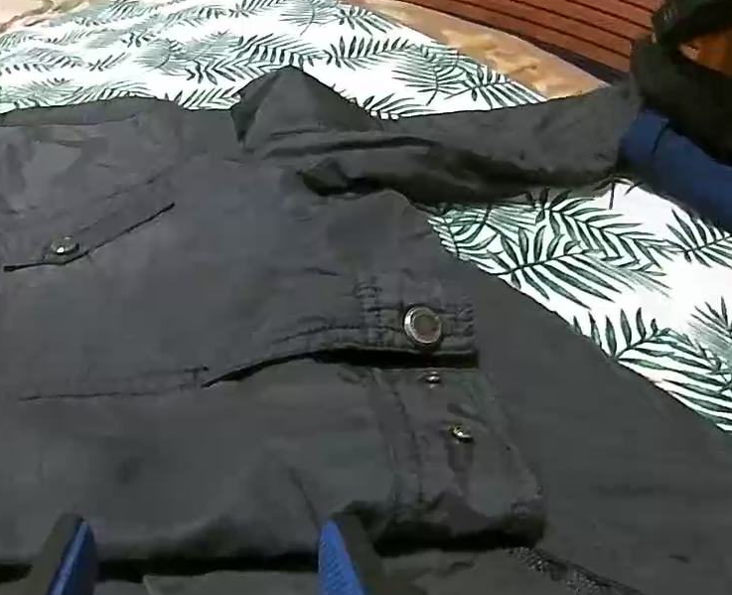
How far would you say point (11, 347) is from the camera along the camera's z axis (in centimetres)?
23.0

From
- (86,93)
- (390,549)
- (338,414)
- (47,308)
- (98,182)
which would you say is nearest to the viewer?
(390,549)

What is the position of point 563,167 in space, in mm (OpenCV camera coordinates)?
(154, -100, 446)

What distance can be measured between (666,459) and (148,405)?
19.8cm

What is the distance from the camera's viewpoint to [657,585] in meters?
0.161

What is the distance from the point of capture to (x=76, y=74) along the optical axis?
59.6 centimetres

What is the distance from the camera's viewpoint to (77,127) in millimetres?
423

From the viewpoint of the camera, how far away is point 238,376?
0.217m

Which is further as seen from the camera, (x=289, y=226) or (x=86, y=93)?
(x=86, y=93)

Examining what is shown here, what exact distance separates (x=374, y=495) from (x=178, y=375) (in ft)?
0.300

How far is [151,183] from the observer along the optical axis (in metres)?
0.367

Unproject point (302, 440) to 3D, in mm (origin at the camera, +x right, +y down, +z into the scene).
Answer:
(-19, 43, 180)

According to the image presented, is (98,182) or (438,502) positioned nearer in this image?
(438,502)

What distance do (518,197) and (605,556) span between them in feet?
1.036

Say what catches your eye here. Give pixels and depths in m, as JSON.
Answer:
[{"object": "large black jacket", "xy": [118, 352], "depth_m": 0.234}, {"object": "bed", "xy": [664, 272], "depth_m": 0.378}]

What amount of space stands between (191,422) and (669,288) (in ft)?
1.037

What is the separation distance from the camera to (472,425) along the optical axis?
20.3cm

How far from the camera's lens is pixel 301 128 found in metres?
0.384
